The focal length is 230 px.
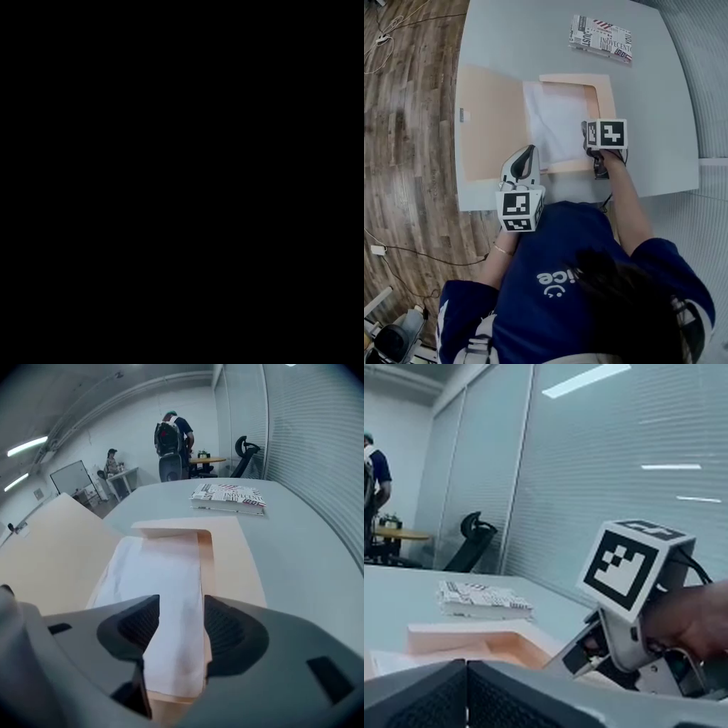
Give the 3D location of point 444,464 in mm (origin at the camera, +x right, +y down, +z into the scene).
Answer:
(-1028, -890, 2221)

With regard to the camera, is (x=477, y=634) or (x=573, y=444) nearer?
(x=477, y=634)

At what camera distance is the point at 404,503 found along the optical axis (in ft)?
9.20

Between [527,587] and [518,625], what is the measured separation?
583mm

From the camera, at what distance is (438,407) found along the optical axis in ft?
8.75

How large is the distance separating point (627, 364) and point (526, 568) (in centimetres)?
104.9

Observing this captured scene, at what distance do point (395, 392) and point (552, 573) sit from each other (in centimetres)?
352.0

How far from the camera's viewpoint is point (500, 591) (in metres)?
0.69

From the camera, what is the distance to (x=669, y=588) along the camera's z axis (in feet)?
0.62

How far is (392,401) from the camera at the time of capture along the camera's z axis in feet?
8.30

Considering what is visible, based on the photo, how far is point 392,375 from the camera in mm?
2146

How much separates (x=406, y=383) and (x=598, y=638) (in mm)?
3606

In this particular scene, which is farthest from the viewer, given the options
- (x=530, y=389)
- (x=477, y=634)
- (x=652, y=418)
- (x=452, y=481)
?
(x=452, y=481)

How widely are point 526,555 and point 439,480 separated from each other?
163.4 cm

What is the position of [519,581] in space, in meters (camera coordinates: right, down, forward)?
(-0.115, 0.163, 1.070)

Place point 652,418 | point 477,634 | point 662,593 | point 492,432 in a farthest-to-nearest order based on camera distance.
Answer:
point 492,432 > point 652,418 > point 477,634 > point 662,593

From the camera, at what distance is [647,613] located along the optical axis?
19.0 centimetres

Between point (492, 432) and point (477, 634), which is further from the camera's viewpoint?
point (492, 432)

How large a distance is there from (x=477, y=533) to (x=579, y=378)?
968 millimetres

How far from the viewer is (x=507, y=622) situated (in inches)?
16.60

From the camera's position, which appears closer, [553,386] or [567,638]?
[567,638]

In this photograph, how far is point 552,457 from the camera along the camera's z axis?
1156 mm

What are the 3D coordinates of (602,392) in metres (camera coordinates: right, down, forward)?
(0.289, -0.668, 0.973)
